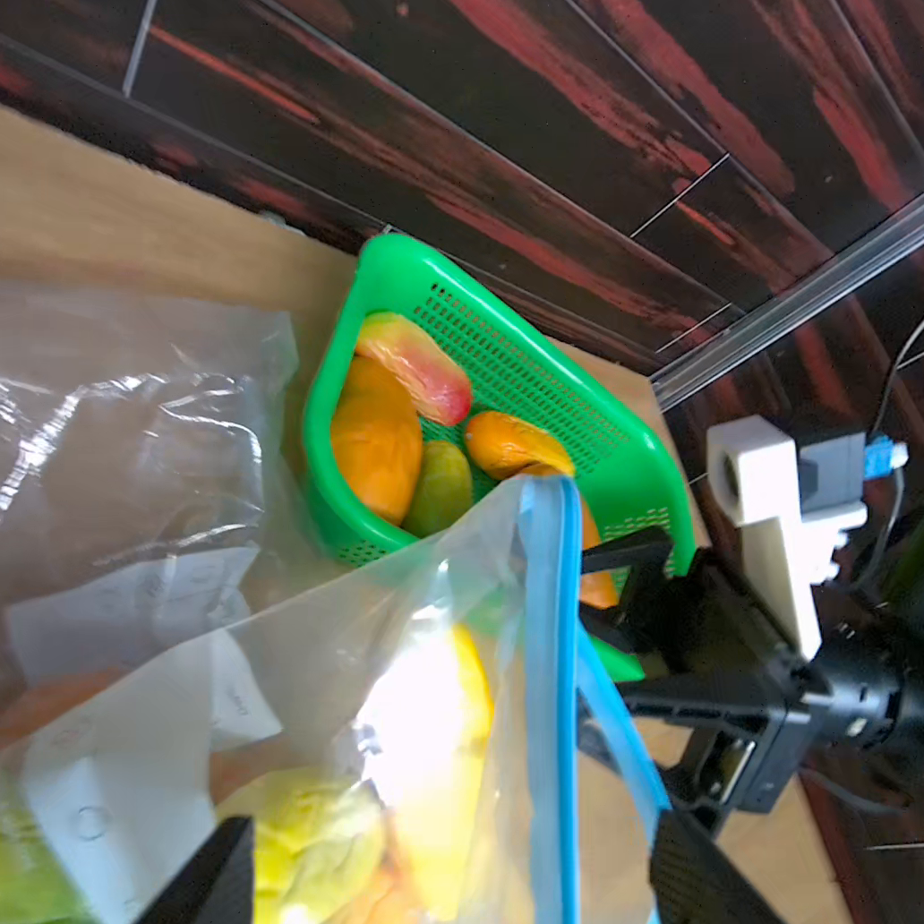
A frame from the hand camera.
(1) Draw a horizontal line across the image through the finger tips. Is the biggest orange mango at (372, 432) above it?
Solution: yes
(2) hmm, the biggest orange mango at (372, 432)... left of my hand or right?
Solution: left
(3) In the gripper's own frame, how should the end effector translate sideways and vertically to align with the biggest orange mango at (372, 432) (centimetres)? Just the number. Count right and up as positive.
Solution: -4.7, -5.3
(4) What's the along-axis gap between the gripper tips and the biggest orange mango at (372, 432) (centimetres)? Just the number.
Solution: 31.1
